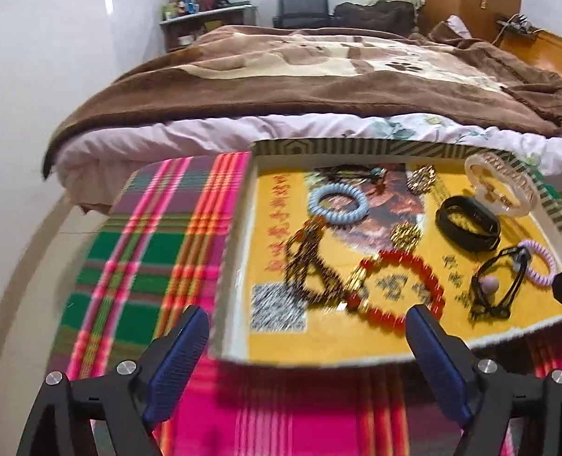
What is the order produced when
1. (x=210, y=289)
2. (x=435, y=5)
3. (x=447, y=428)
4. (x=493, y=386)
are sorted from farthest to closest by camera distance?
1. (x=435, y=5)
2. (x=210, y=289)
3. (x=447, y=428)
4. (x=493, y=386)

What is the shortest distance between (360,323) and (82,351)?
21.9cm

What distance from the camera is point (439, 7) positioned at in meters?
1.44

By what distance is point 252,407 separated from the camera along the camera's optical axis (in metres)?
0.15

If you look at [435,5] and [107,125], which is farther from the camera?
[435,5]

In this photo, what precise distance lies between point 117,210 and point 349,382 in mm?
291

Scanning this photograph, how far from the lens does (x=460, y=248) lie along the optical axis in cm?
21.0

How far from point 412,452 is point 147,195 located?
1.117 feet

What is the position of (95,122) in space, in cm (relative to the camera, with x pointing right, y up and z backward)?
(-42.0, 23.2, -50.4)

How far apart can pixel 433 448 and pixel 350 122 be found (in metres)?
0.51

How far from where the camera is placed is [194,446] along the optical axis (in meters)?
0.13

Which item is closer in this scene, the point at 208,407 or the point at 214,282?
the point at 208,407

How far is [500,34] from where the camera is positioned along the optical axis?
1169mm

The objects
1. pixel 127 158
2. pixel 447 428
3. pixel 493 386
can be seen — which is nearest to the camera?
pixel 493 386

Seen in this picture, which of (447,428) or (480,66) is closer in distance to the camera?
(447,428)

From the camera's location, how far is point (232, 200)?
283 mm

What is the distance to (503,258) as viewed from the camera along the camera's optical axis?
0.647 ft

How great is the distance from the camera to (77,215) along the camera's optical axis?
1.12 meters

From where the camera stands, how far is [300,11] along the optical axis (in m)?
1.94

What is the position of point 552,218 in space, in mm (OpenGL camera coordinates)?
(287, 11, -200)

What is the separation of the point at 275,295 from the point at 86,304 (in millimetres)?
172

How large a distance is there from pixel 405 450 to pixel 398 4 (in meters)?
2.71

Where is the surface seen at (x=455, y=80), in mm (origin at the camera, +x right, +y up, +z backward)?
(598, 528, -763)
